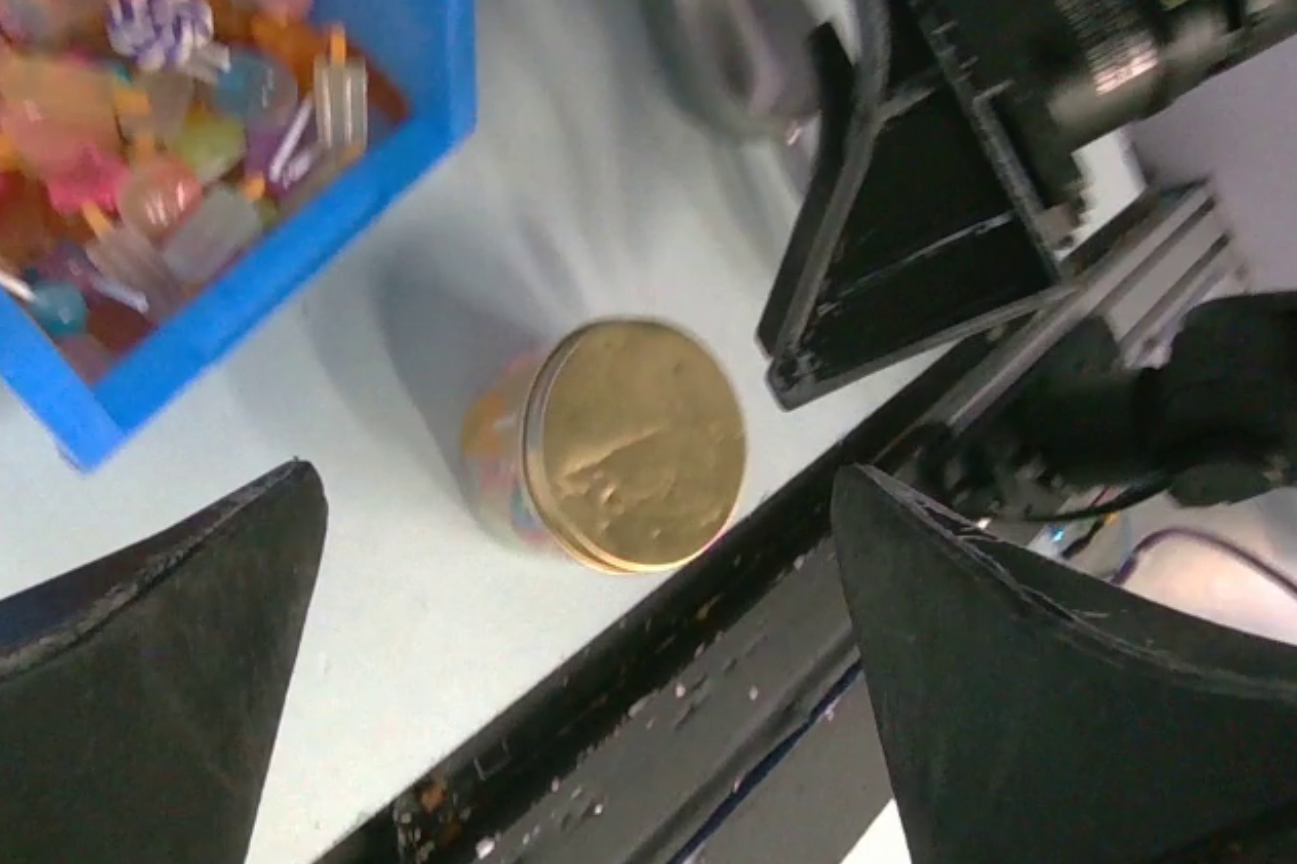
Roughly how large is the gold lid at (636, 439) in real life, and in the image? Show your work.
Physical size ≈ 8.0 cm
Edge pixels: (636, 321), (636, 569)
Apparent size = 569 - 321 = 248 px
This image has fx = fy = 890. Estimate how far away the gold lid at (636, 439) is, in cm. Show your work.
Distance from the camera = focal length · physical size / apparent size = 890 · 8.0 / 248 = 28.7 cm
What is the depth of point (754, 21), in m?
0.417
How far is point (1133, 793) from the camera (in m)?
0.068
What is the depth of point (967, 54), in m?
0.213
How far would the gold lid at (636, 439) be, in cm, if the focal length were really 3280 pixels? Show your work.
Distance from the camera = focal length · physical size / apparent size = 3280 · 8.0 / 248 = 105.8 cm
